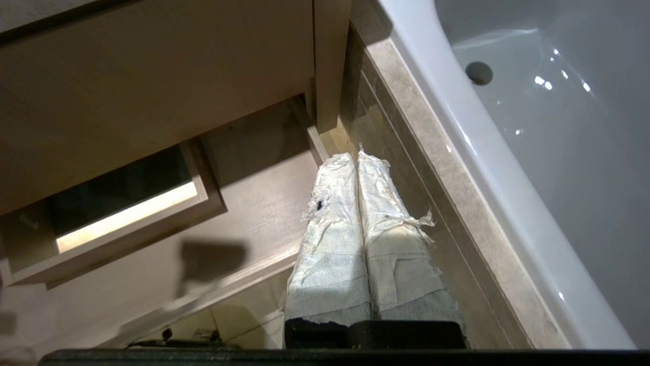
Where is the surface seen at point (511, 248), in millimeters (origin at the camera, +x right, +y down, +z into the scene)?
(262, 91, 456)

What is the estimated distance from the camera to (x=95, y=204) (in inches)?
31.86

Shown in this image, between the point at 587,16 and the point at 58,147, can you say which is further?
the point at 587,16

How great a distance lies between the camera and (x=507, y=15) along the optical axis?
2.876 ft

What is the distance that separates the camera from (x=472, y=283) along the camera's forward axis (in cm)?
52.6

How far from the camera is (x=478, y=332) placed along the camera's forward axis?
0.581 m

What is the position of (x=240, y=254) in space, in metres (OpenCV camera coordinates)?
(-0.203, 0.167, 0.772)

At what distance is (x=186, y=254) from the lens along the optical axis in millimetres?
766

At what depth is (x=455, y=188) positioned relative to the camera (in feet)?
1.581

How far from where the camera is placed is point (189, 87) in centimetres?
49.4

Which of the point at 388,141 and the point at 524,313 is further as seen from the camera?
the point at 388,141

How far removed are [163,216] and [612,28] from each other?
1117mm

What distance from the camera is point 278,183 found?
0.813 m

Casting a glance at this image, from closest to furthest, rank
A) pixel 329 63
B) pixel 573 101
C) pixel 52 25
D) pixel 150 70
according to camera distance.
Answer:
pixel 52 25
pixel 150 70
pixel 329 63
pixel 573 101

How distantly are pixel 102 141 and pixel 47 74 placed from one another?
0.174m

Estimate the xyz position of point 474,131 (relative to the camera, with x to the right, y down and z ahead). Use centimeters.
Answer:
(21.9, -7.7, 47.7)

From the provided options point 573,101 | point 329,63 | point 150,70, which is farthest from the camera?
point 573,101

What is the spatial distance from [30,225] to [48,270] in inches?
5.72

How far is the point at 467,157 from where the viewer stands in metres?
0.477

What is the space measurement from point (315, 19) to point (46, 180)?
20.71 inches

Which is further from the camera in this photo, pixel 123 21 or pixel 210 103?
pixel 210 103

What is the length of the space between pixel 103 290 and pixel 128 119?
0.468m

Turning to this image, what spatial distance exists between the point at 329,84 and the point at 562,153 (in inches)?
26.05
